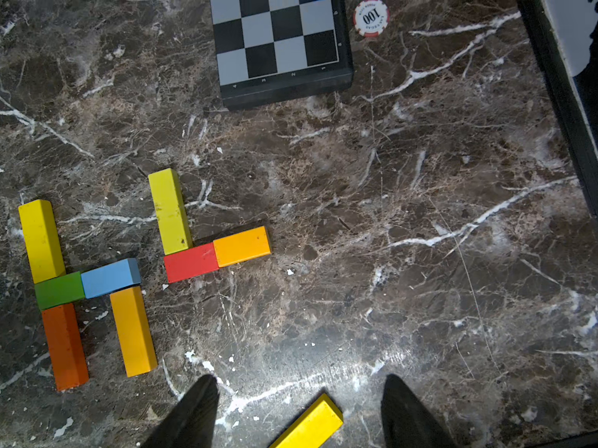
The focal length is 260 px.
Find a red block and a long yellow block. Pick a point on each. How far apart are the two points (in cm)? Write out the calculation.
Red block: at (194, 262), depth ≈ 29.0 cm
Long yellow block: at (163, 180), depth ≈ 29.7 cm
Difference in the image plane ≈ 9.5 cm
Depth difference = 29.7 - 29.0 = 0.7 cm
Total distance = sqrt(difference in the image plane^2 + depth difference^2) = sqrt(9.5^2 + 0.7^2) = 9.5 cm
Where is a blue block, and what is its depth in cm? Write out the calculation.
Location: (114, 276)
Edge pixels: (83, 287), (138, 269)
Size in the image = sqrt((138 - 83)^2 + (287 - 269)^2) = 58 px
Actual size ≈ 6.4 cm
Distance from the camera = focal length * actual size / size in the image = 260 * 6.4 / 58 = 28.7 cm
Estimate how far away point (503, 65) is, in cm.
28.2
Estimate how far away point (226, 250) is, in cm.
28.7
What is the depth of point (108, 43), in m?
0.323
